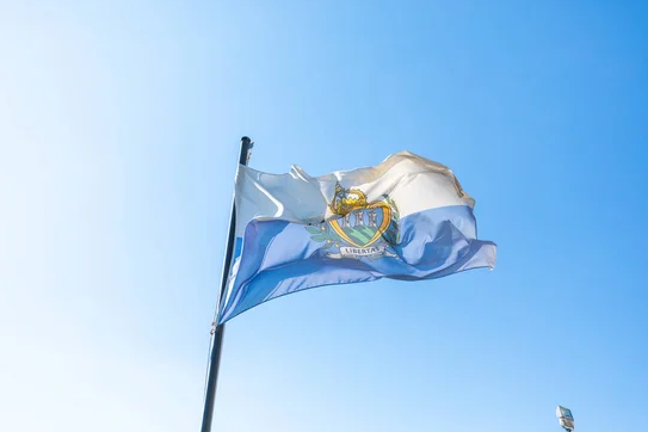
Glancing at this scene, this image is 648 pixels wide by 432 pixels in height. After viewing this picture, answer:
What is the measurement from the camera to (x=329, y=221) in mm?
10727

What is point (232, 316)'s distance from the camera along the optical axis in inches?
347

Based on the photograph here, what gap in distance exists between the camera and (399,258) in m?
10.9

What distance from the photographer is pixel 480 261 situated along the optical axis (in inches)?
437

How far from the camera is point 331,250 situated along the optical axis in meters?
10.4

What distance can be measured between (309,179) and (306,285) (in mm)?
1916

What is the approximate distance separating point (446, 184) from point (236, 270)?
4.32m

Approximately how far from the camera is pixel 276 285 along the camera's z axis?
976 cm

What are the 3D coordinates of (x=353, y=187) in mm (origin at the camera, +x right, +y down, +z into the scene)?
(510, -479, 11279)

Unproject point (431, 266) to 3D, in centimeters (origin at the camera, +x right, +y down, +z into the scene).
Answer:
(177, 83, 1084)

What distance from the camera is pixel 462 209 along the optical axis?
1154 centimetres

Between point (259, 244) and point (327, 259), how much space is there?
3.93 ft

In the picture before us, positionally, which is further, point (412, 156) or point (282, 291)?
point (412, 156)

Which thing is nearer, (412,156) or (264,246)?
(264,246)

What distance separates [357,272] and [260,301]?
176 cm

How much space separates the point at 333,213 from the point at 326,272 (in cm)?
111

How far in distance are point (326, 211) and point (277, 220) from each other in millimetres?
1063

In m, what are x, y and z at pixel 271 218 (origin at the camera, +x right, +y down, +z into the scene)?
(-0.79, 0.05, 10.00)

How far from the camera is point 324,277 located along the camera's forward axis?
10.2 meters

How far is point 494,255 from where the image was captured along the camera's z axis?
36.7 feet

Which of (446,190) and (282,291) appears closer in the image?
(282,291)
